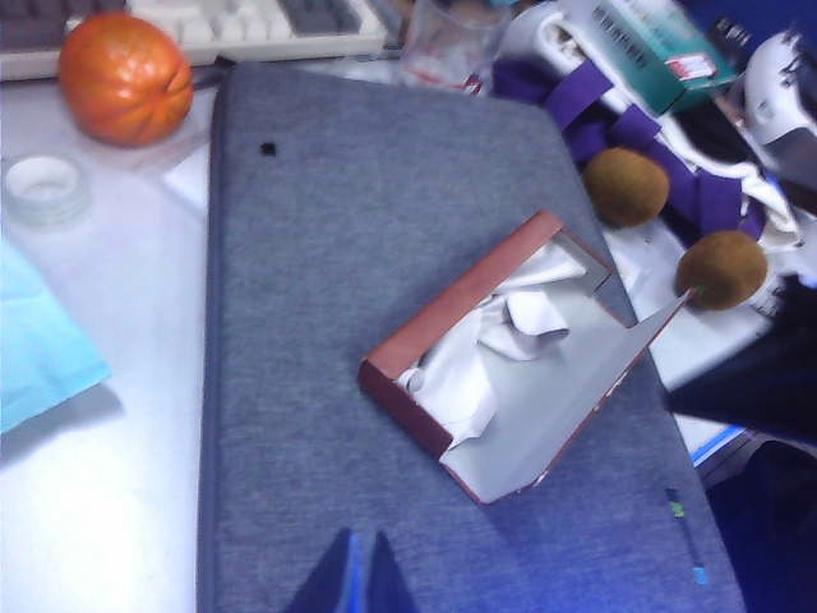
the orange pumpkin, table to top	2.8 inches.
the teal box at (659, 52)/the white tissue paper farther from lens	The teal box.
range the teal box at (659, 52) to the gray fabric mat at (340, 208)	12.4 inches.
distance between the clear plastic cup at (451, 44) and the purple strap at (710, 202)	9.8 inches.
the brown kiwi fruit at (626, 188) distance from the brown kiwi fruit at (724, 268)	3.8 inches.
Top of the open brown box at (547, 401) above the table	2.7 inches.
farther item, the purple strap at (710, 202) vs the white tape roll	The purple strap.
